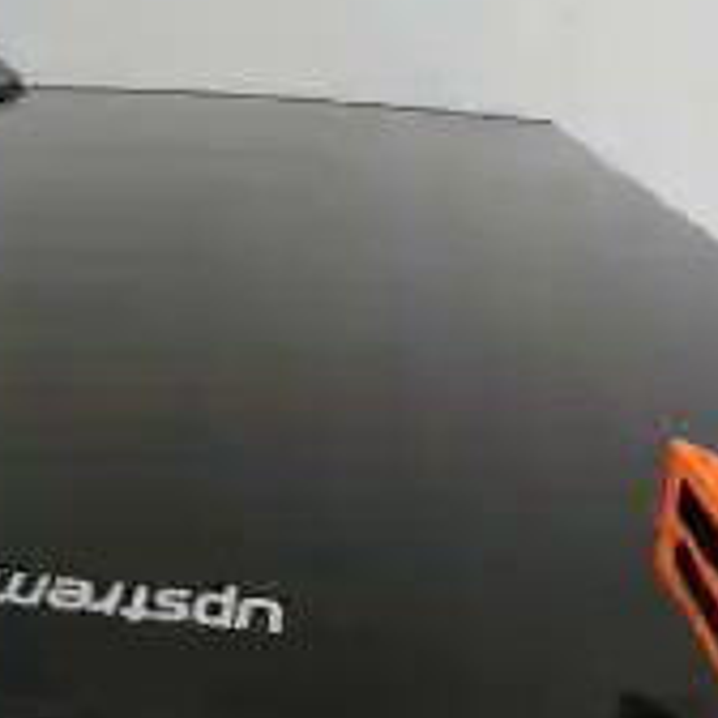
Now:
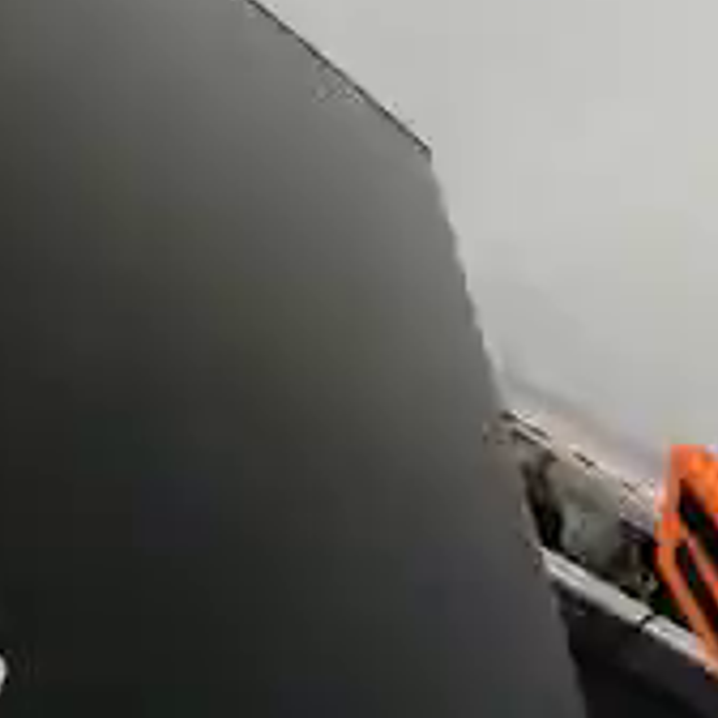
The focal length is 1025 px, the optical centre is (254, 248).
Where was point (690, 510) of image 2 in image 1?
on the gripper
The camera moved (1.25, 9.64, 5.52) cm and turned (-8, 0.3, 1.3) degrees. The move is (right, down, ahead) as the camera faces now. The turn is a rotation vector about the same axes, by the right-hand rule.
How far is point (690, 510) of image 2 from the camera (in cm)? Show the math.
Same point in image 1: it moves with the camera, so can't triangulate
Depth by eye ≈ 17.1 cm
